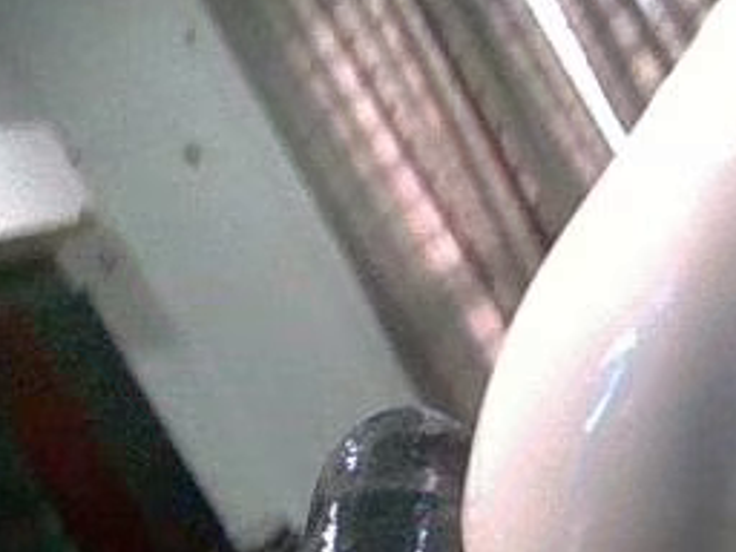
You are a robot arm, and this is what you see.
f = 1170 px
I need to know: is point (677, 467) over 1 in from the camera? (yes/no)
Answer: yes
How far from the camera would you say point (311, 550) is in inches? Roughly is fine. Tell me briefly.
Answer: Close to 3 in.
Measure point (311, 550) to point (677, 467), straight line. In inches, please. Roughly is fine. Tell me briefly.
Answer: About 1 in, straight-line.
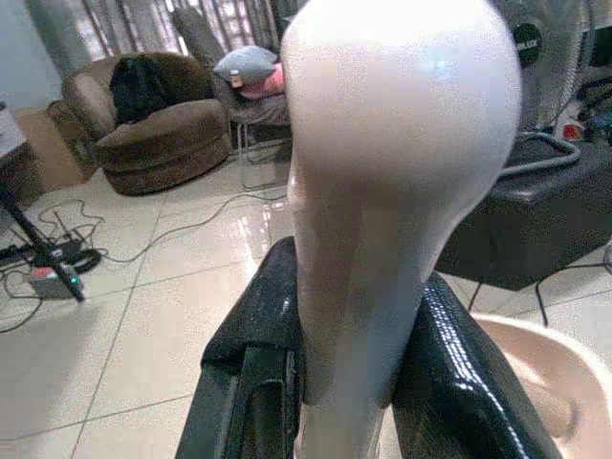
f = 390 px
I need to know: is point (445, 338) over 4 in from the camera? (yes/no)
Answer: no
How far from the camera would you say point (75, 444) is in inches? Roughly is fine. Tell me briefly.
Answer: Close to 35 in.
Measure point (445, 338) to point (75, 444), straight line. In inches, please. Roughly is fine. Tell me briefly.
Answer: About 44 in, straight-line.
